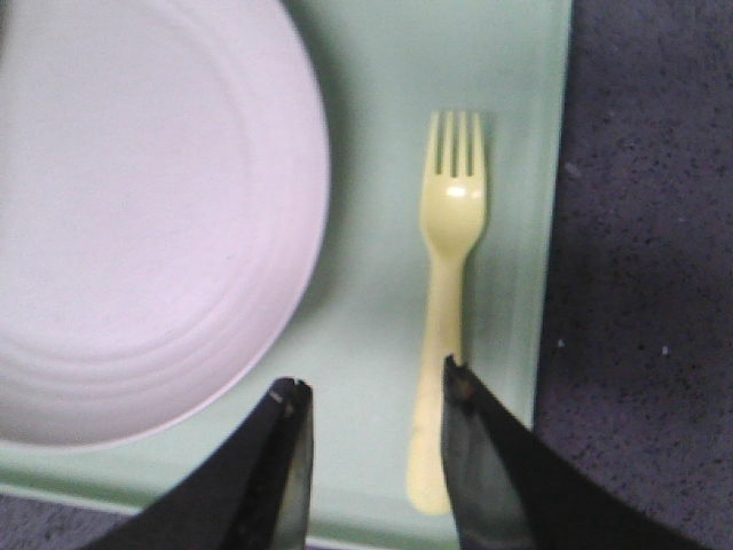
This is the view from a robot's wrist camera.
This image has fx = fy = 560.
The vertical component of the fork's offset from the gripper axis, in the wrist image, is 2 cm up.
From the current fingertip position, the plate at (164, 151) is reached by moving 9 cm left, 3 cm up and 14 cm forward.
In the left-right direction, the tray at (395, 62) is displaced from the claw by 1 cm right.
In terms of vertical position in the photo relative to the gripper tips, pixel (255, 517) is further down.
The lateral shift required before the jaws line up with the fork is 3 cm right.
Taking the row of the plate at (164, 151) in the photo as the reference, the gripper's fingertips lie below it.
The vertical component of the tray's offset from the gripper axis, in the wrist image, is 7 cm up.
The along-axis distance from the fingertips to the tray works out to 15 cm.
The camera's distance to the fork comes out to 23 cm.
